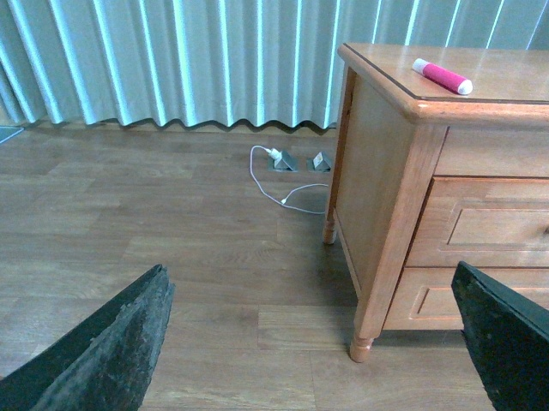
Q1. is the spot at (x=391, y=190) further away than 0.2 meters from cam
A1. Yes

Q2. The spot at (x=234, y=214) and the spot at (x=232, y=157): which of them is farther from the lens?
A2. The spot at (x=232, y=157)

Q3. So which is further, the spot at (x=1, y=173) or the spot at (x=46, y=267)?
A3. The spot at (x=1, y=173)

